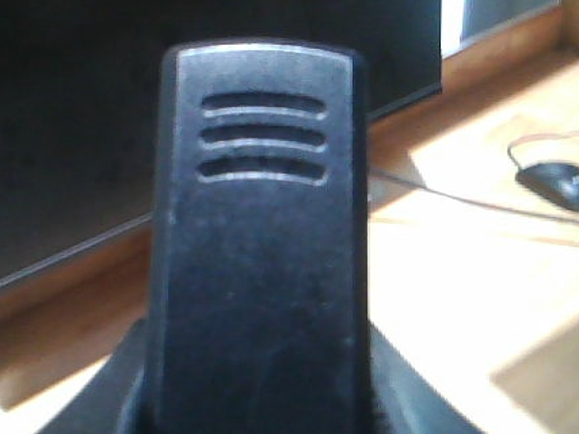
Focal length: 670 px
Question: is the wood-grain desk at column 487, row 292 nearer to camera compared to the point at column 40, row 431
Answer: No.

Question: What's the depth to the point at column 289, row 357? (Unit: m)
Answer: About 0.085 m.

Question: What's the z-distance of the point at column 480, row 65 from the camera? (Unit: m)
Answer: 1.073 m.

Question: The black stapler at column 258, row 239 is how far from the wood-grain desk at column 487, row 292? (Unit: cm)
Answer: About 64.5 cm.

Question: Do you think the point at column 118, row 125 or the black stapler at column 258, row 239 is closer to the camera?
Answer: The black stapler at column 258, row 239, I think.

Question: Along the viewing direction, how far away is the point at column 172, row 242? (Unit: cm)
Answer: It's roughly 8.9 cm from the lens.

